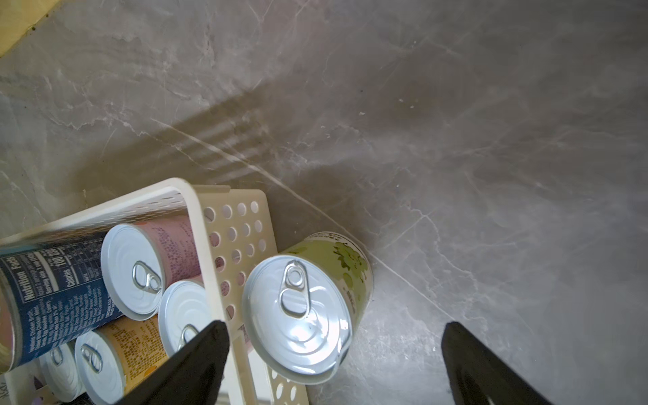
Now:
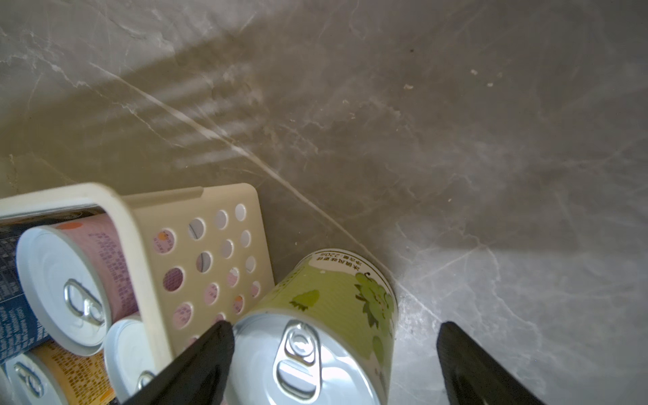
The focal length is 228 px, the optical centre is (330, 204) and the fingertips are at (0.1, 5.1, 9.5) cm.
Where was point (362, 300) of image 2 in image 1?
[338, 254]
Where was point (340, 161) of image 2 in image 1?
[322, 167]
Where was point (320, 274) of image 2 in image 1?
[309, 242]
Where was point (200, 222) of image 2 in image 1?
[229, 208]
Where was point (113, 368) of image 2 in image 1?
[164, 324]
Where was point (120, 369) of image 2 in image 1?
[169, 326]
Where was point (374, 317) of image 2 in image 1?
[346, 264]
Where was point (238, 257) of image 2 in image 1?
[253, 237]
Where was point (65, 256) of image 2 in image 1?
[137, 243]
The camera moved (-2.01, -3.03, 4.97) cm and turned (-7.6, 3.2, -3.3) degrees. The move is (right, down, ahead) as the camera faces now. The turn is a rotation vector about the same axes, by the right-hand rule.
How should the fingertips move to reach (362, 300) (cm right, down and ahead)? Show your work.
Match in image 1: (338, 254)
Lens distortion: small
With the camera's turn undone = (338, 254) rotated by (7.6, -3.2, 3.3) degrees = (323, 223)
Disparity in y = 223 − 300 = -77 px
Pixels from centre = 223 − 204 = 19 px
Depth = (focal length × move down − pixels from centre × move ahead) / disparity = (228 × (-3.03) − 19 × 4.97) / (-77) = (-690.84 − 94.43) / (-77) = -785.27 / (-77) = 10.2 cm
Right of the camera ≈ 1.4 cm
Down from the camera ≈ 4.0 cm
From the fingertips = (right, down, depth) − fingertips = (1.4, 4.0, 10.2) − (0.1, 5.1, 9.5) = (1.3, -1.1, 0.7) cm
Between the fingers? maybe
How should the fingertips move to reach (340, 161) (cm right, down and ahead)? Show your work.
Match in image 1: (322, 167)
Lens distortion: small
With the camera's turn undone = (322, 167) rotated by (7.6, -3.2, 3.3) degrees = (312, 134)
Disparity in x = 312 − 340 = -28 px
Pixels from centre = 312 − 330 = -18 px
Depth = (focal length × move right − pixels from centre × move ahead) / disparity = (228 × (-2.01) − (-18) × 4.97) / (-28) = (-458.28 − (-89.46)) / (-28) = -368.82 / (-28) = 13.2 cm
Right of the camera ≈ 0.6 cm
Down from the camera ≈ -2.3 cm
From the fingertips = (right, down, depth) − fingertips = (0.6, -2.3, 13.2) − (0.1, 5.1, 9.5) = (0.5, -7.4, 3.7) cm
Between the fingers? no
